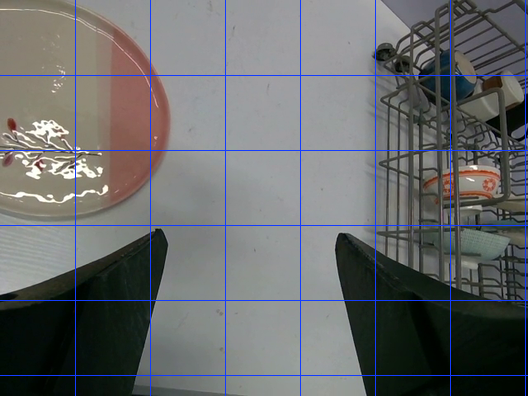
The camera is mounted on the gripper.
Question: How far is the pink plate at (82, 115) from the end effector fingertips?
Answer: 25.4 cm

